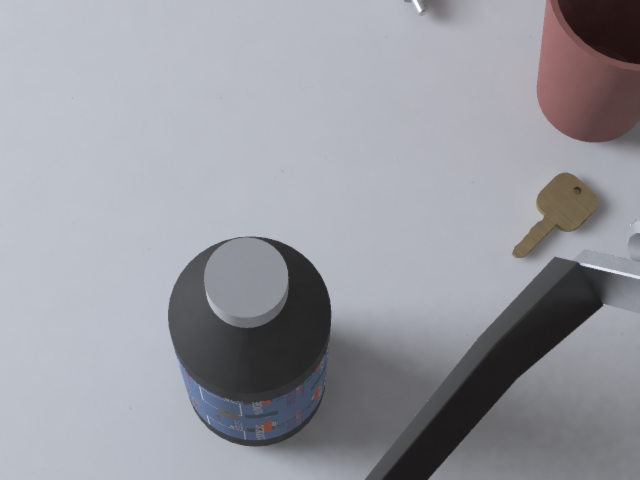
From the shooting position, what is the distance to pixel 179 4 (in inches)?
27.77

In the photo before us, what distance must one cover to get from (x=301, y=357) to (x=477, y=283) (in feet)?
0.498

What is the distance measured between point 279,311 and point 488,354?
144 mm

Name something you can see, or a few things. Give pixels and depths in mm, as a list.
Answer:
- bottle (252, 339): 518 mm

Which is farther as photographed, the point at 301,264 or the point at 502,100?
the point at 502,100

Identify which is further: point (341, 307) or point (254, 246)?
point (341, 307)

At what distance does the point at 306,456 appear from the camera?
0.631 metres

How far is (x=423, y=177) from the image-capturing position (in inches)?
26.64

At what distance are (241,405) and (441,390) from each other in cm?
19.0

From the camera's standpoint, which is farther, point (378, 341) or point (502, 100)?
point (502, 100)

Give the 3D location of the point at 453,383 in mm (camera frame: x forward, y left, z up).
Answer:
(376, -36, -38)

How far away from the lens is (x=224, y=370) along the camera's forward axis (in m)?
0.529

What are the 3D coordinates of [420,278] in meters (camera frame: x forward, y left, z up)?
(0.660, -0.047, -0.018)

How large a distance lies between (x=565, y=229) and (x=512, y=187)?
0.033 meters

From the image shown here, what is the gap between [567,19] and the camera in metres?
0.668

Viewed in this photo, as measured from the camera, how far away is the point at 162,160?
0.677 m

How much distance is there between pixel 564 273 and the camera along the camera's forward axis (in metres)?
0.389

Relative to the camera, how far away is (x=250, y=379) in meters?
0.530
